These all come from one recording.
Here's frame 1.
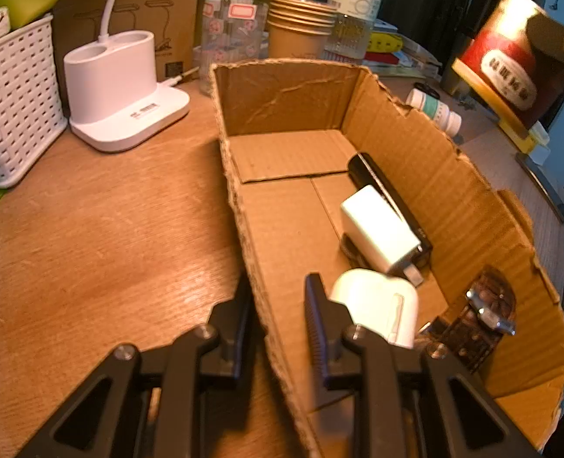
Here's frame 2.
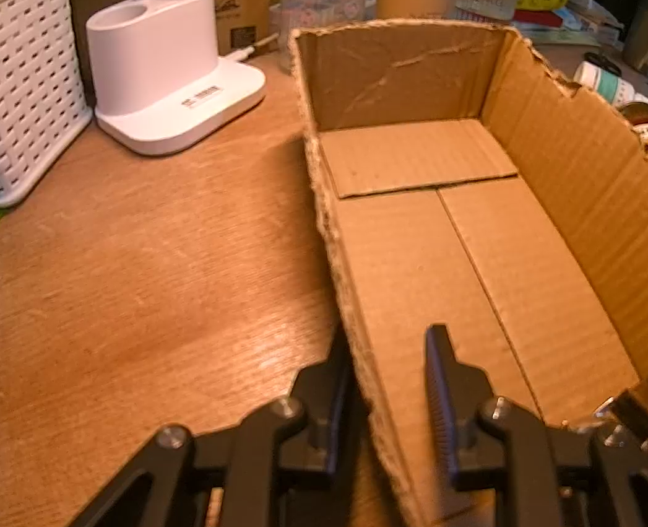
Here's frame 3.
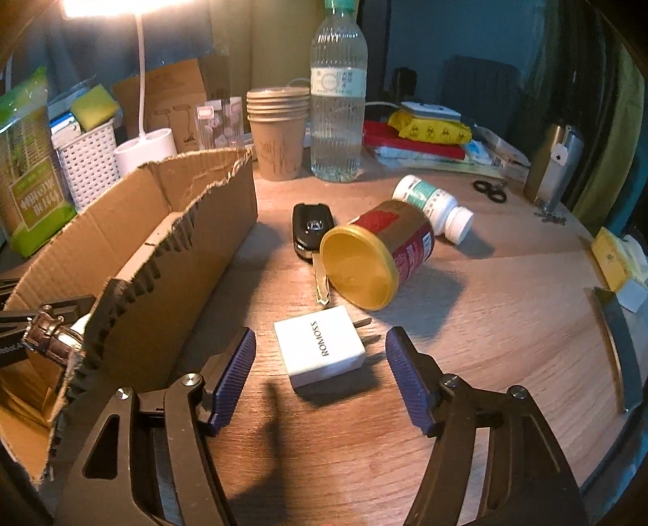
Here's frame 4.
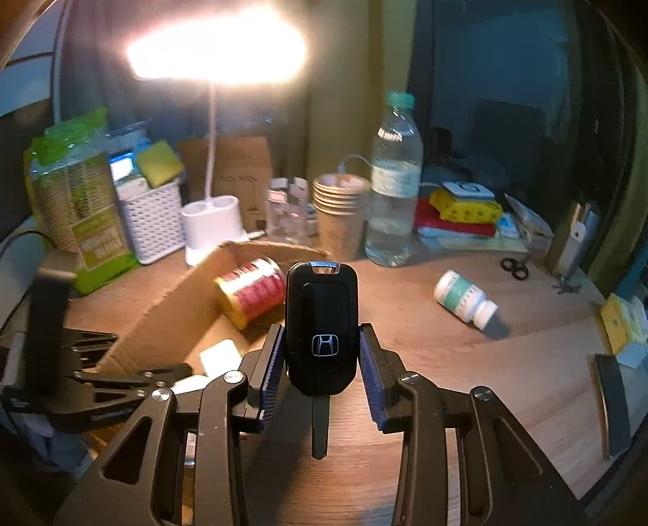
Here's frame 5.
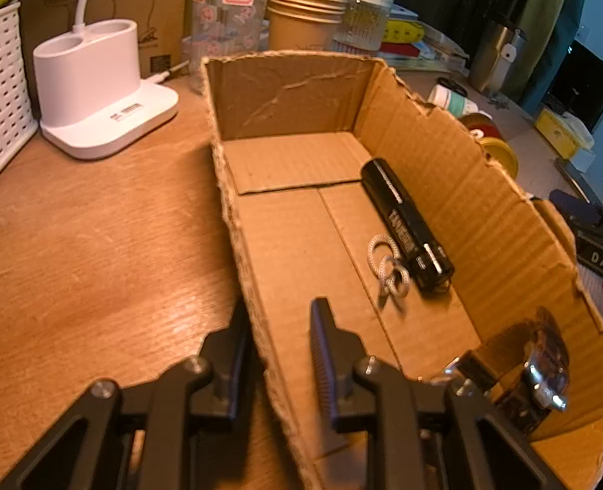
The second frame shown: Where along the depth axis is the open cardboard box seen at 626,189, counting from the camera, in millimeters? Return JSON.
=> {"result_mm": 117}
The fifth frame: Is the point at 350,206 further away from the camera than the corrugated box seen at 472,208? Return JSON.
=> {"result": true}
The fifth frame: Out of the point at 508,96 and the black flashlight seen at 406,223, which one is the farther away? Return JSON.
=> {"result": "point at 508,96"}
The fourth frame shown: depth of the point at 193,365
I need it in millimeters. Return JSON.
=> {"result_mm": 208}
